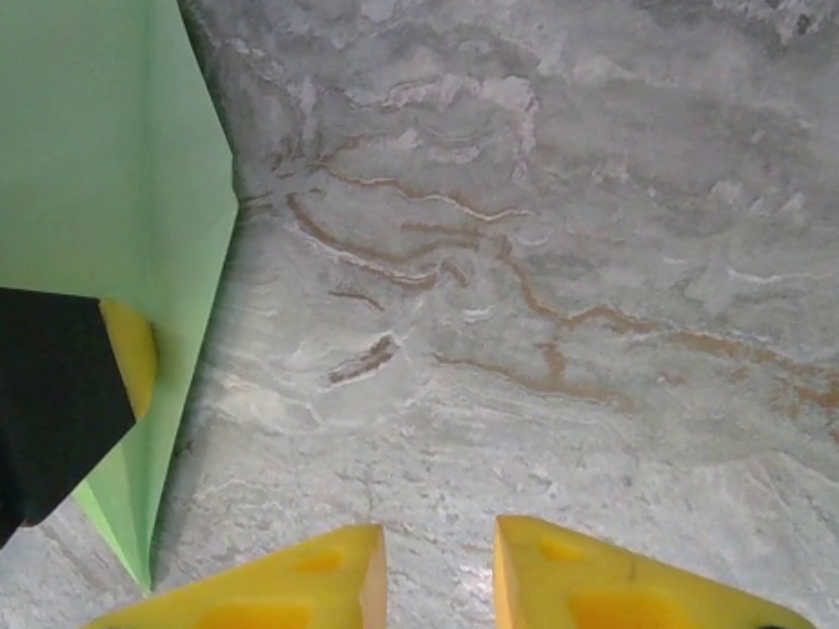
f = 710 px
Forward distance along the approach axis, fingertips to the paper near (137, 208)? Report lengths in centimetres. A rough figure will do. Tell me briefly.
I'd say 15 cm.
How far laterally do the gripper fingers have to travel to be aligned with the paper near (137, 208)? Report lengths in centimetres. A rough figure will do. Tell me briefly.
I'd say 10 cm left.
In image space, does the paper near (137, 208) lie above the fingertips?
Yes.
